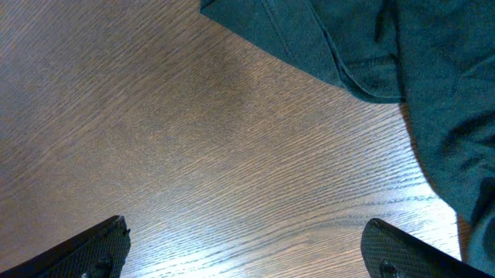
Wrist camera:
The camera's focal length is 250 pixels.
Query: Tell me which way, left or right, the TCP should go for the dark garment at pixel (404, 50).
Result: I'd say right.
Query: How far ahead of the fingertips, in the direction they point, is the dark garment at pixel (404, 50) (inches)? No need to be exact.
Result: Roughly 3 inches.
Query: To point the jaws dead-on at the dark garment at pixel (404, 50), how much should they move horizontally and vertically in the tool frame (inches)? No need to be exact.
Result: It's 4 inches right and 2 inches up.
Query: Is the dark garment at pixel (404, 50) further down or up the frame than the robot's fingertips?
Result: The dark garment at pixel (404, 50) is further up in the frame.
